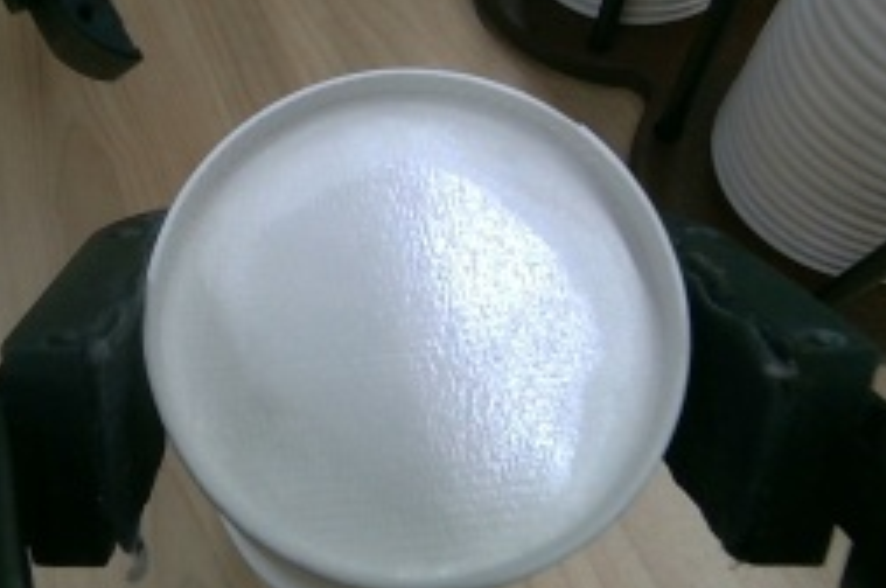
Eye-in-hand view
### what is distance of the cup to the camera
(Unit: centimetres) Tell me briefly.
That's 7.9 cm.

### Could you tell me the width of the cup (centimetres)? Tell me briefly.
It measures about 5.4 cm.

